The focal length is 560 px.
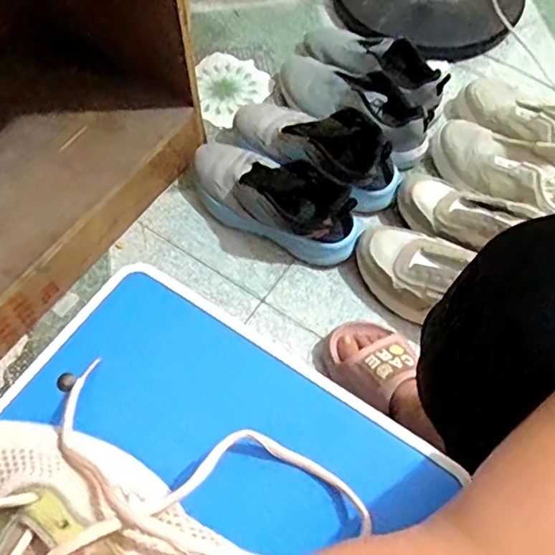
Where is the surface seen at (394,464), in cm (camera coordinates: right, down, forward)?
(6.1, 9.7, 29.1)

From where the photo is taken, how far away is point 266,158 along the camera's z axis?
847mm

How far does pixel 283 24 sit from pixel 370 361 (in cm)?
72.3

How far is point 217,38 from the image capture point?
1086mm

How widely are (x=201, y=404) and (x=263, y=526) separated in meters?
0.071

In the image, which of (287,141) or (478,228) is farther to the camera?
(287,141)

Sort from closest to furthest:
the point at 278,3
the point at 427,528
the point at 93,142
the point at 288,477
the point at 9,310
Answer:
the point at 427,528 → the point at 288,477 → the point at 9,310 → the point at 93,142 → the point at 278,3

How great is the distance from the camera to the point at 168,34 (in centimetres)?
76.0

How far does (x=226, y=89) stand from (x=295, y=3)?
10.11 inches

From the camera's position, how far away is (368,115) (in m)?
0.881

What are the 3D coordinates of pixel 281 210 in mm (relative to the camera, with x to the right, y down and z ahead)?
(6, -94, 783)

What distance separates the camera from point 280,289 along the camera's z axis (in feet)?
2.721

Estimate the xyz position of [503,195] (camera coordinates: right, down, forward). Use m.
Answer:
(0.332, -0.121, 0.825)

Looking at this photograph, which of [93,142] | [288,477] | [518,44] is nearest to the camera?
[288,477]

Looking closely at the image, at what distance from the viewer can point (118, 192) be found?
82.4 centimetres

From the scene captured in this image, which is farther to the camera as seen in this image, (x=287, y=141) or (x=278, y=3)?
(x=278, y=3)

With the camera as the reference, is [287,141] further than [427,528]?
Yes

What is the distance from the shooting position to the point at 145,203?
0.875 metres

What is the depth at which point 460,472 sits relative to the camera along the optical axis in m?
0.288

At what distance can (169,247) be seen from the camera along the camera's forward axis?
0.861 m

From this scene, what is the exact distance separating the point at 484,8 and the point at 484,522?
1002 mm

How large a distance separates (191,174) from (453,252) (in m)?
0.429

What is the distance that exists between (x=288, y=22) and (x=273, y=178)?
464 millimetres
